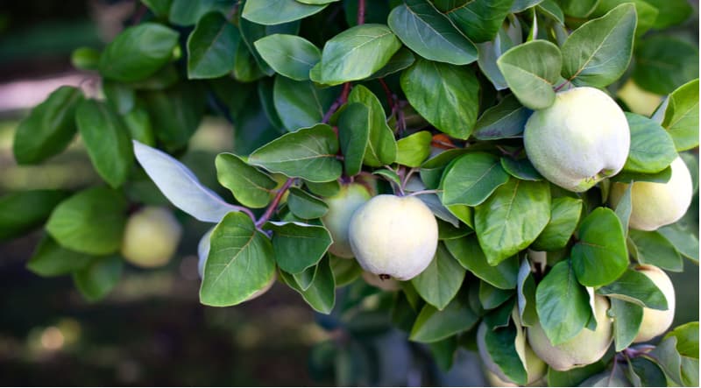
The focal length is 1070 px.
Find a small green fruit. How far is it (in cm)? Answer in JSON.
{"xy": [578, 138], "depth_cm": 71.7}
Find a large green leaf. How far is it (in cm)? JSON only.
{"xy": [236, 262], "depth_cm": 75.5}
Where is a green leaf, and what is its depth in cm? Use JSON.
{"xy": [302, 154], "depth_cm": 77.3}
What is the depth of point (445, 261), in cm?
81.2
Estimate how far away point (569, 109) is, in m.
0.721
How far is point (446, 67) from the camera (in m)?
0.766
